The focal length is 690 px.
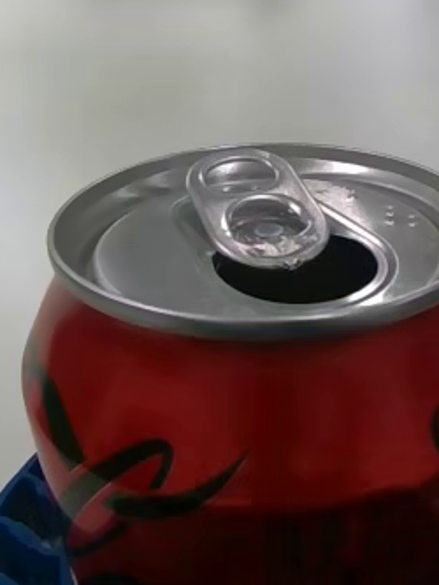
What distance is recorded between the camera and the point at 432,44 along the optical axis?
461mm

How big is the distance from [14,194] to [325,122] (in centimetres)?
17.1

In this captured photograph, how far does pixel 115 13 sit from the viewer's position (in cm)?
52.5

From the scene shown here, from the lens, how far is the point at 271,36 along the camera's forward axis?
480mm

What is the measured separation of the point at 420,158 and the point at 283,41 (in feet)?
0.586

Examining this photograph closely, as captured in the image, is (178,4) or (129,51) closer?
(129,51)

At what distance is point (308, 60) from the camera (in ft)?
1.463

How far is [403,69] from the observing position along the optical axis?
1.417 feet

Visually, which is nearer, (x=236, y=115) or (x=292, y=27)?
(x=236, y=115)

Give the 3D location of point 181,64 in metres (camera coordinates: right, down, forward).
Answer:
(-0.025, -0.152, 0.448)

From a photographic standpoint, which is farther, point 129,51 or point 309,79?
point 129,51

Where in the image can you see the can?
[271,418]

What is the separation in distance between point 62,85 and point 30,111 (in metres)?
0.037

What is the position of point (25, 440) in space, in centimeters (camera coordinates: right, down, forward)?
(-6.0, 4.6, 22.9)

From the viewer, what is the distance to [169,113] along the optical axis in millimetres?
393

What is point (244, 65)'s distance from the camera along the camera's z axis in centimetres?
44.3

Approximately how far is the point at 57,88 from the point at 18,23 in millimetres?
126

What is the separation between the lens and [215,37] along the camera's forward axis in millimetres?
483
